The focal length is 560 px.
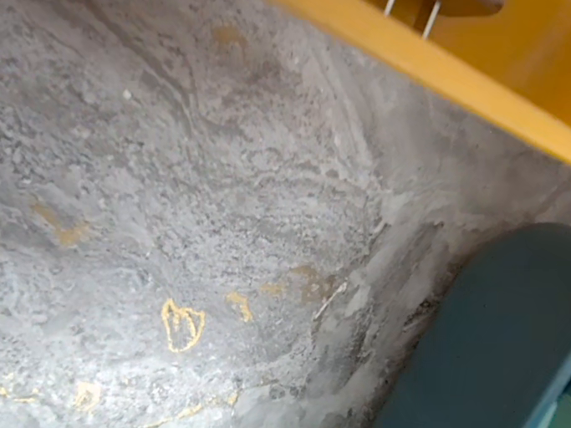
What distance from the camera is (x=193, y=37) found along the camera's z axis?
149 mm

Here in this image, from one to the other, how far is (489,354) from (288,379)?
65 mm

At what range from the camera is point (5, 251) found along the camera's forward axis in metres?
0.143

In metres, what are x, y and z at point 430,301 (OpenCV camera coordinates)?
(0.052, 0.031, 0.199)

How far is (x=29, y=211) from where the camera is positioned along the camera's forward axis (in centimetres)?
14.3

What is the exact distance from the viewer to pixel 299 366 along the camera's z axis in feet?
0.606

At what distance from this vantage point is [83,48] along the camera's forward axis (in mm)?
140

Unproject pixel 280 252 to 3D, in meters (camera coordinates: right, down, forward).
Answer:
(-0.001, 0.012, 0.172)

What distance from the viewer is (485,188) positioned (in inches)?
7.70

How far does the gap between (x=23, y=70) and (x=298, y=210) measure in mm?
78

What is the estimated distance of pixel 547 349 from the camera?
144 millimetres

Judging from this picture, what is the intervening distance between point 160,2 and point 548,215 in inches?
6.01

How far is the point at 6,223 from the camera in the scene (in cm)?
14.1

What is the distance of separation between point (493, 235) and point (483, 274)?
27mm

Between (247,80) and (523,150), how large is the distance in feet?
0.337

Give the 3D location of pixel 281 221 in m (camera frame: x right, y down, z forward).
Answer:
(-0.001, 0.003, 0.169)

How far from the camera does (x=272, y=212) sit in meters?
0.168

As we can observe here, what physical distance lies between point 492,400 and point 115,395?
0.360 feet
